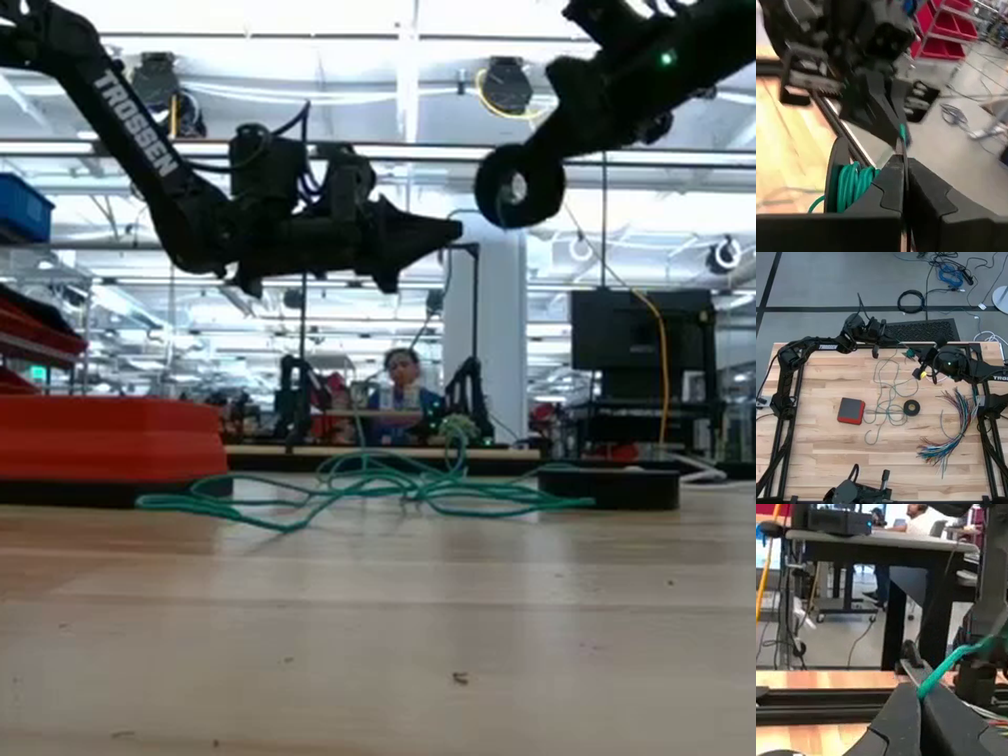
**Question:** Distance of the spot at (864, 666) from the lens? Roughly is fine.
**Answer:** approximately 253 centimetres

**Question:** How much farther from the viewer is the spot at (926, 596) than the spot at (946, 754)? Roughly is fine.
**Answer:** approximately 85 centimetres

**Question:** What's the range from the camera to the spot at (971, 747)? Roughly is fine.
**Answer:** approximately 6 centimetres

**Question:** Between the spot at (997, 521) and the spot at (946, 754), how far is it? Roughly is fine.
**Answer:** approximately 17 centimetres

**Question:** Say the depth of the spot at (756, 746). Roughly is fine.
**Answer:** approximately 45 centimetres

**Question:** What depth would a depth sensor at the camera report for the spot at (771, 681)? Roughly is fine.
**Answer:** approximately 62 centimetres

